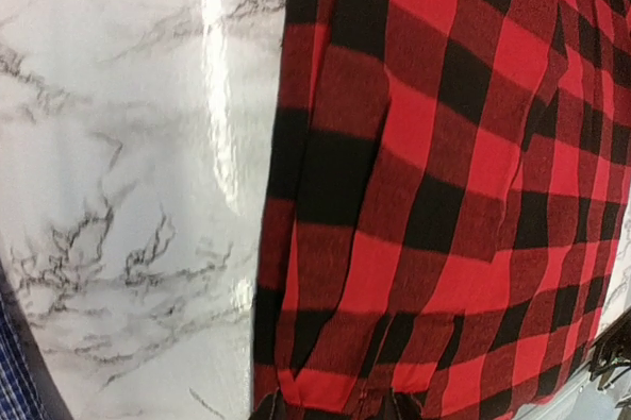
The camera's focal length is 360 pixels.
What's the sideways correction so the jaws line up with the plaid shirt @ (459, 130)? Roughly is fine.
Right: 7 centimeters.

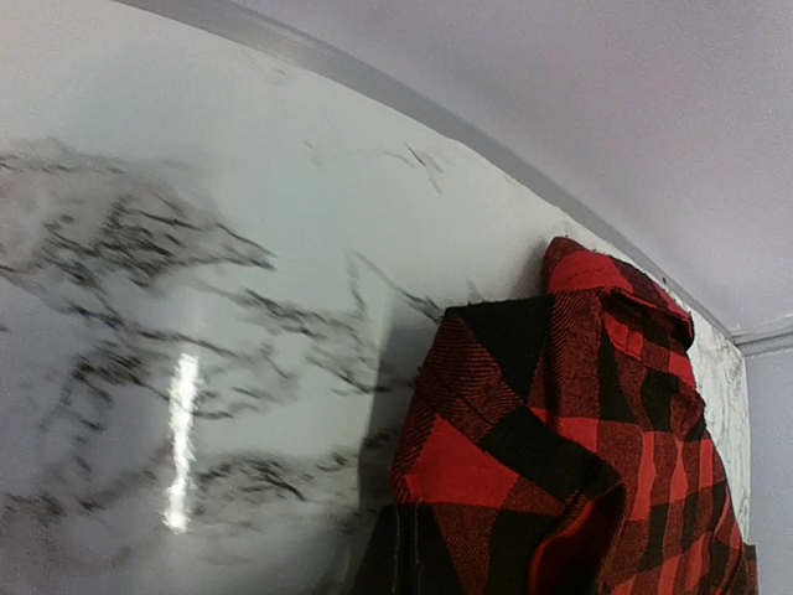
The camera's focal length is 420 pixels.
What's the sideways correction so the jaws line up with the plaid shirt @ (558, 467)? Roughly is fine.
Right: 4 centimeters.

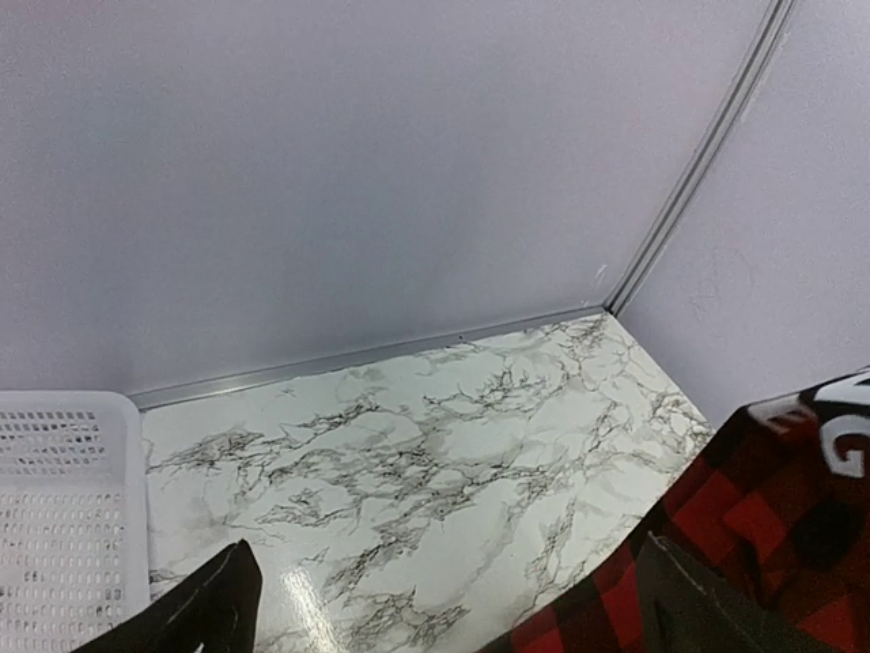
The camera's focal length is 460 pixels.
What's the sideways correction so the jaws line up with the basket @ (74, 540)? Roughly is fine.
Left: 35 centimeters.

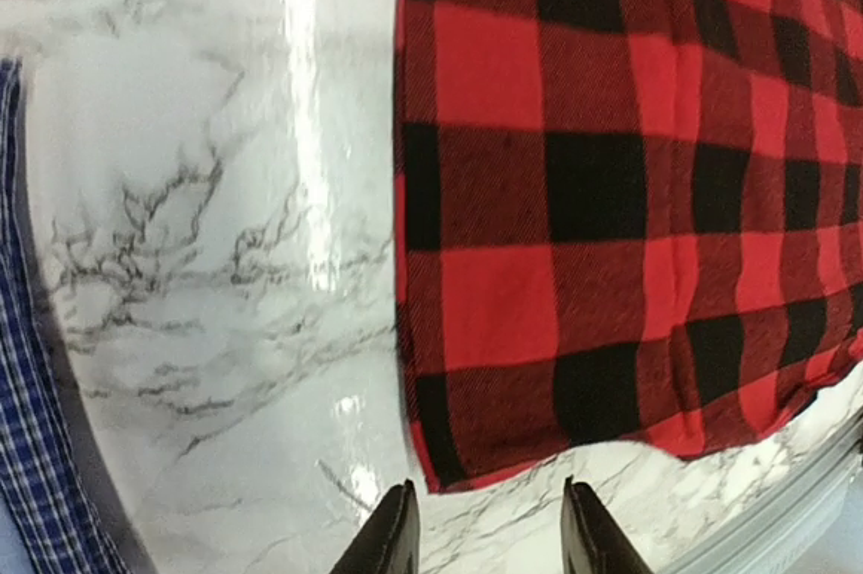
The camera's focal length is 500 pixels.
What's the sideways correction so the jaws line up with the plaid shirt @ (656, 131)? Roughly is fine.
Right: 6 centimeters.

